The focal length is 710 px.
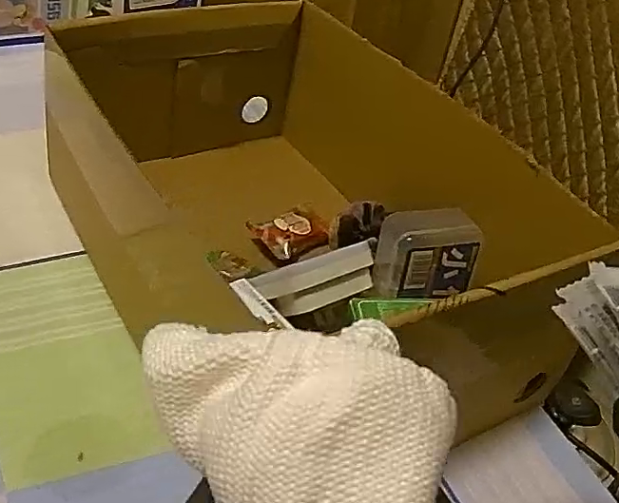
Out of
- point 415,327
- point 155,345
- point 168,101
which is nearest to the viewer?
point 155,345

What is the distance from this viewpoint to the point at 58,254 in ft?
1.517

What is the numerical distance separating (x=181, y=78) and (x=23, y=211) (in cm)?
15.4

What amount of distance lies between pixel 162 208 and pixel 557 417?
416 mm

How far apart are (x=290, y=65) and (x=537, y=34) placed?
17.98 inches

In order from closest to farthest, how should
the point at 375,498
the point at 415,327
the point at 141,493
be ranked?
1. the point at 375,498
2. the point at 415,327
3. the point at 141,493

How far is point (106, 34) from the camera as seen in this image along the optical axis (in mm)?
472

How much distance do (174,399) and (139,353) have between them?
0.283 meters

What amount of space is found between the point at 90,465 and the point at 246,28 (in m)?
0.343

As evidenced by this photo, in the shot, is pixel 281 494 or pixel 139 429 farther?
pixel 139 429

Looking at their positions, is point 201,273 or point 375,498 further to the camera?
point 201,273

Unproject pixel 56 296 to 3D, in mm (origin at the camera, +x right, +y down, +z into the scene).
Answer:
(-160, 26, 432)

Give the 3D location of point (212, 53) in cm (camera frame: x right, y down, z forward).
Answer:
(-7.4, -15.2, 52.8)

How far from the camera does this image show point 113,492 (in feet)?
1.080

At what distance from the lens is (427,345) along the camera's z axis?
290 millimetres

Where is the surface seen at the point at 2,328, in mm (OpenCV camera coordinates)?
(-186, 44, 402)

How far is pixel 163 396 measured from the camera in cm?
13.6

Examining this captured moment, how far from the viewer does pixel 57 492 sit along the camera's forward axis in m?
0.323

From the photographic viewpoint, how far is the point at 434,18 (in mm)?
1078

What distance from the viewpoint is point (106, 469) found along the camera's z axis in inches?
13.34

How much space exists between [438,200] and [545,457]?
7.17 inches

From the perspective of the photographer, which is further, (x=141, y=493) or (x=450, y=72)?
(x=450, y=72)

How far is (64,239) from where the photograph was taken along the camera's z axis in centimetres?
47.5
